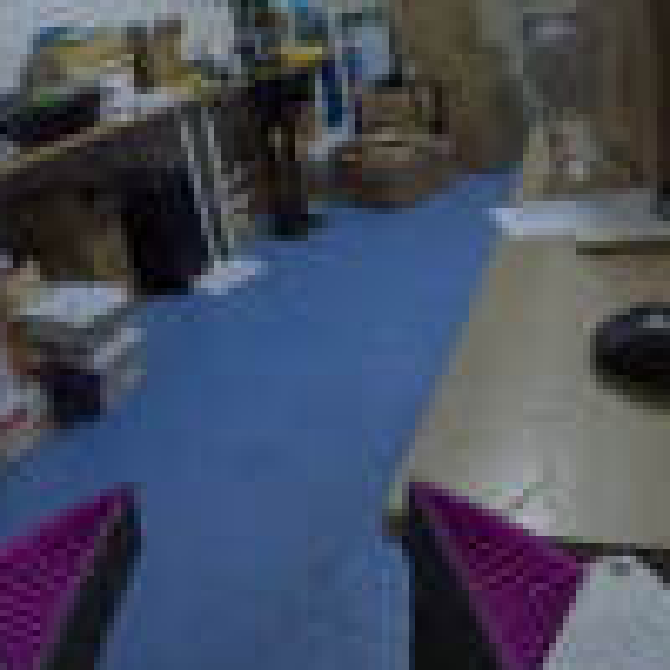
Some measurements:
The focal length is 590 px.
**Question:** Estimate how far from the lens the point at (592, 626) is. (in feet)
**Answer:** approx. 0.3ft

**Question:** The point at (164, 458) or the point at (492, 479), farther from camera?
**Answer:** the point at (164, 458)

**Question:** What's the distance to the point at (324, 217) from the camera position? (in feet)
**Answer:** approx. 9.2ft

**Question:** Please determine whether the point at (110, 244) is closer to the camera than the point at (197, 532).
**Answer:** no

